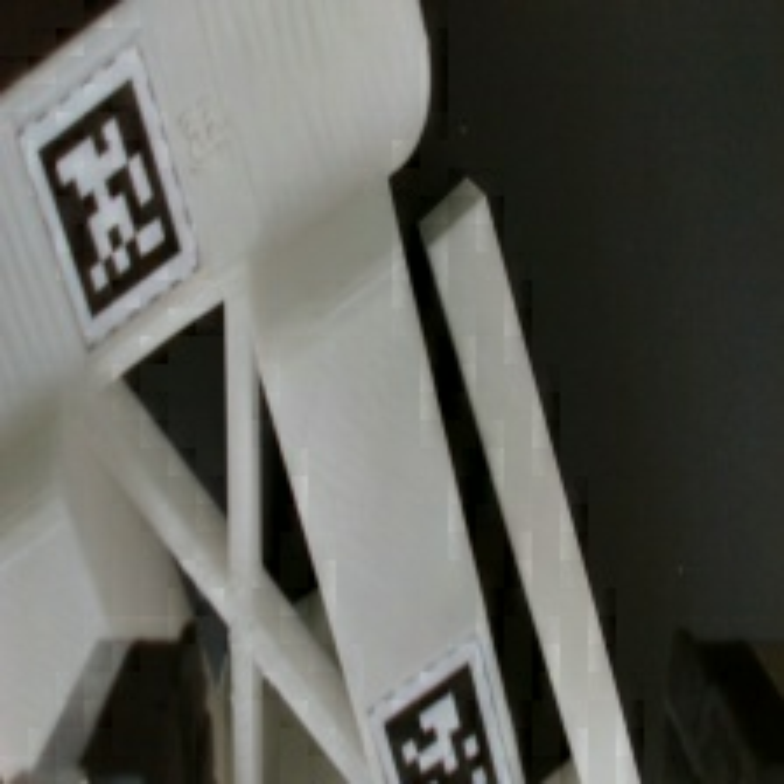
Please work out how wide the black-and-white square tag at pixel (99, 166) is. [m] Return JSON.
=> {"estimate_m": 0.023}
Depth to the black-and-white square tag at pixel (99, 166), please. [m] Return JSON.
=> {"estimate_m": 0.104}
